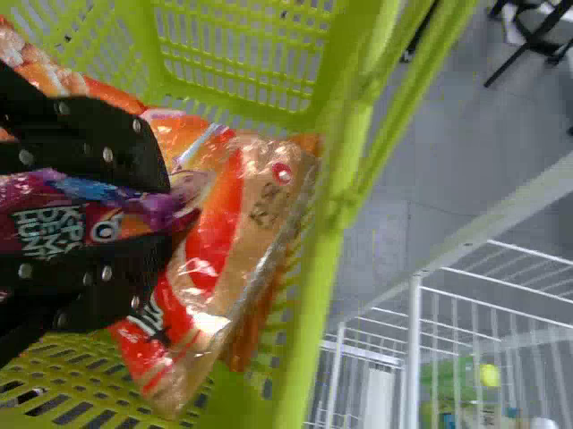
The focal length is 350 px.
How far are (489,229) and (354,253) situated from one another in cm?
90.4

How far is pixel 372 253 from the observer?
1191mm

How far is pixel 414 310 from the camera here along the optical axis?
0.380m

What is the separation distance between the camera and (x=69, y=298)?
118 mm

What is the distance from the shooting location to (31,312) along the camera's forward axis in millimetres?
107

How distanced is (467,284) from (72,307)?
1.278 m

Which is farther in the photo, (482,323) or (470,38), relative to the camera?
(470,38)

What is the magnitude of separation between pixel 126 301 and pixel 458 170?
4.870 feet

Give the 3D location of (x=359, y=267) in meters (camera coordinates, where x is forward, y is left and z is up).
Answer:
(1.160, -0.226, -0.182)

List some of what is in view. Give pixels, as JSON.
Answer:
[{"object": "tan-and-red snack bag", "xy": [255, 192]}, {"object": "green basket", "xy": [313, 295]}]

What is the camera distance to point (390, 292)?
0.452m

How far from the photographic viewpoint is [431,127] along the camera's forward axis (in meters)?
1.508

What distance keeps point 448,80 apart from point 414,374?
5.477 feet

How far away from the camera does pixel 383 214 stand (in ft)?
4.154

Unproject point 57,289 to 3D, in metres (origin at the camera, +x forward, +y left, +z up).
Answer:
(0.109, 0.073, -0.024)

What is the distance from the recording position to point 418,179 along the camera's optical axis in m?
1.362

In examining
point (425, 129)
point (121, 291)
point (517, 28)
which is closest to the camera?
point (121, 291)
